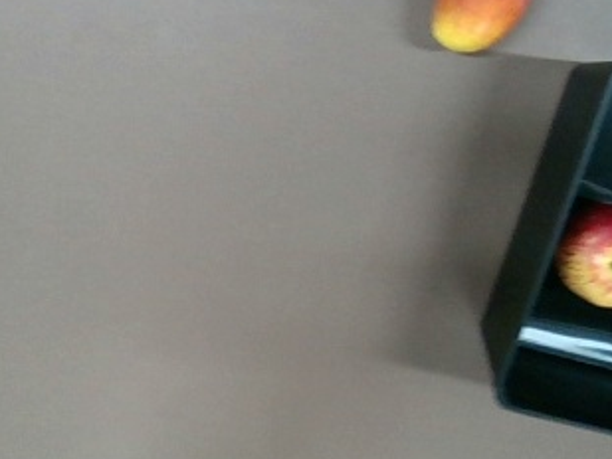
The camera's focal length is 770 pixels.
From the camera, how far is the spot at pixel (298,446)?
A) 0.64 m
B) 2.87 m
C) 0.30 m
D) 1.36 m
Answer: A) 0.64 m
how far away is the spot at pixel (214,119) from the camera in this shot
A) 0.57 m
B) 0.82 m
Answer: A) 0.57 m
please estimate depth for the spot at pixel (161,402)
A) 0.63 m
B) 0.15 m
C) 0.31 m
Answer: A) 0.63 m
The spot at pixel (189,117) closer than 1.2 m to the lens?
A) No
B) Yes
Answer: B) Yes
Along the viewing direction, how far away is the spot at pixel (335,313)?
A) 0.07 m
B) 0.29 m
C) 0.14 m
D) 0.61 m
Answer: D) 0.61 m
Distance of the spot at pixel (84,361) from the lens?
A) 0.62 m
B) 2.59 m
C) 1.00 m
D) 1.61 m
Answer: A) 0.62 m
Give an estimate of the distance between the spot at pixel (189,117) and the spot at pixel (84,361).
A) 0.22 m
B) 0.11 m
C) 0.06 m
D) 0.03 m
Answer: A) 0.22 m
